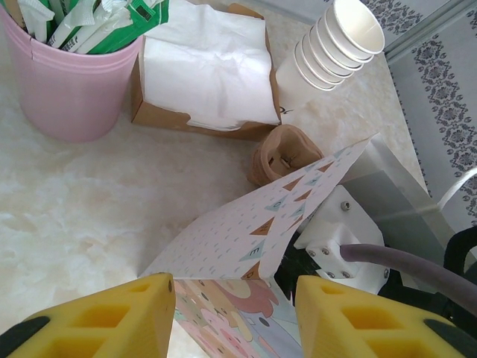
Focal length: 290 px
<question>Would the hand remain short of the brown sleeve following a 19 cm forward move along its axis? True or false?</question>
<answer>True</answer>
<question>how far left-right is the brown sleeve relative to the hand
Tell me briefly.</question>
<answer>My estimate is 7.3 cm right.</answer>
